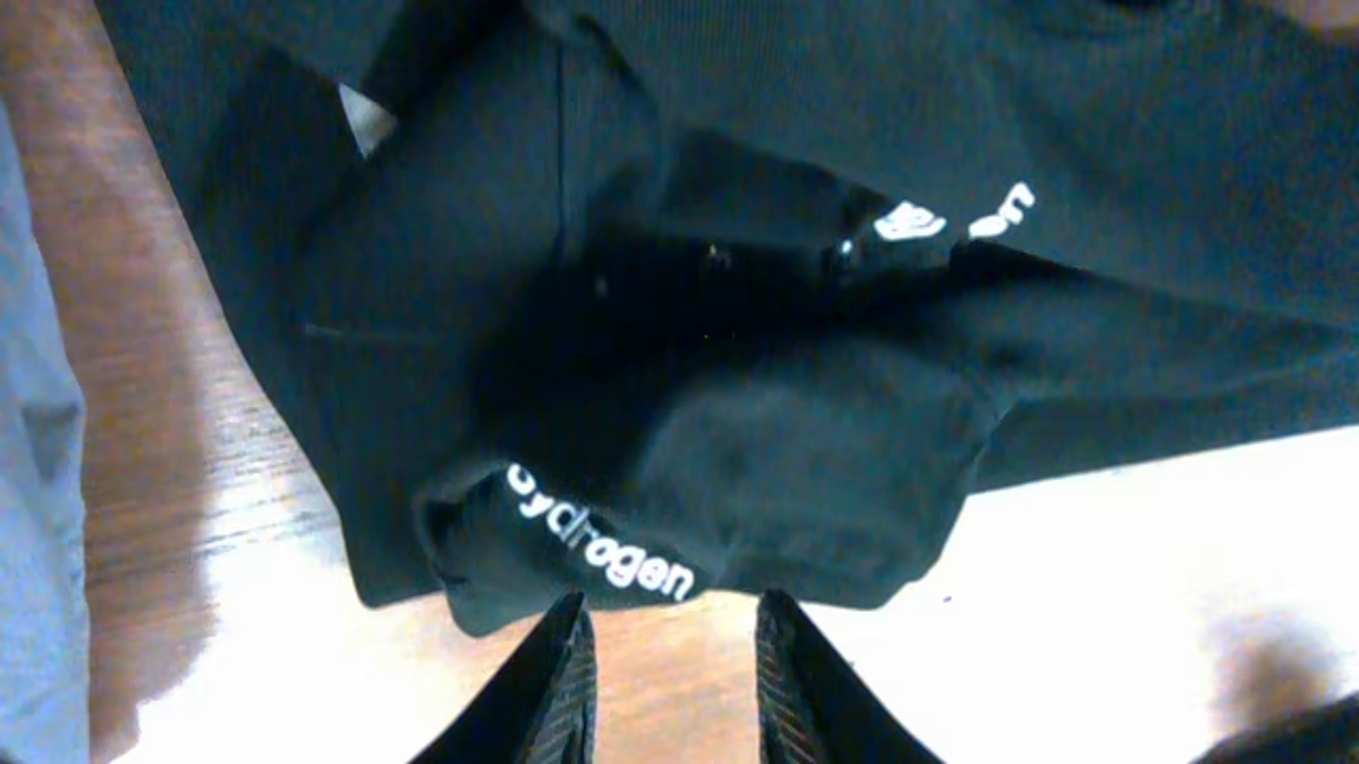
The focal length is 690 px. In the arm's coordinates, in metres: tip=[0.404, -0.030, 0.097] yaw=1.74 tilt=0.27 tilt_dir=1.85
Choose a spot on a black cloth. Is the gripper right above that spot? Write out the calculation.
Black cloth: pixel (606, 296)
Where the gripper would land: (576, 360)
Offset right in the picture ≈ 0.009 m
Offset up in the picture ≈ 0.016 m
Picture right, in the arm's axes = (cos(yaw), sin(yaw)) = (cos(1.74), sin(1.74)) = (-0.168, 0.986)
Picture up, in the arm's axes = (-sin(yaw), cos(yaw)) = (-0.986, -0.168)
Move = offset right · picture right + offset up · picture up = 0.009 · (-0.168, 0.986) + 0.016 · (-0.986, -0.168) = (-0.017, 0.006) m
Target = tip + move = (0.404, -0.030) + (-0.017, 0.006) = (0.387, -0.024) m
Length of the move = √((-0.017)² + 0.006²) = 0.018 m
Lined up (within 0.02 m)? 0.018 < 0.02, so yes
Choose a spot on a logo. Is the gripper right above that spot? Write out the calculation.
Logo: pixel (633, 569)
Where the gripper would land: (576, 360)
Offset right in the picture ≈ 0.007 m
Offset up in the picture ≈ -0.044 m
Picture right, in the arm's axes = (cos(yaw), sin(yaw)) = (cos(1.74), sin(1.74)) = (-0.168, 0.986)
Picture up, in the arm's axes = (-sin(yaw), cos(yaw)) = (-0.986, -0.168)
Move = offset right · picture right + offset up · picture up = 0.007 · (-0.168, 0.986) + (-0.044) · (-0.986, -0.168) = (0.042, 0.014) m
Target = tip + move = (0.404, -0.030) + (0.042, 0.014) = (0.446, -0.016) m
Length of the move = √(0.042² + 0.014²) = 0.044 m
Lined up (within 0.02 m)? 0.044 ≥ 0.02, so no
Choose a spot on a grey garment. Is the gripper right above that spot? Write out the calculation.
Grey garment: pixel (45, 614)
Where the gripper would land: (576, 360)
Offset right in the picture ≈ -0.115 m
Offset up in the picture ≈ -0.033 m
Picture right, in the arm's axes = (cos(yaw), sin(yaw)) = (cos(1.74), sin(1.74)) = (-0.168, 0.986)
Picture up, in the arm's axes = (-sin(yaw), cos(yaw)) = (-0.986, -0.168)
Move = offset right · picture right + offset up · picture up = -0.115 · (-0.168, 0.986) + (-0.033) · (-0.986, -0.168) = (0.052, -0.108) m
Target = tip + move = (0.404, -0.030) + (0.052, -0.108) = (0.456, -0.138) m
Length of the move = √(0.052² + (-0.108)²) = 0.120 m
Lined up (within 0.02 m)? 0.120 ≥ 0.02, so no
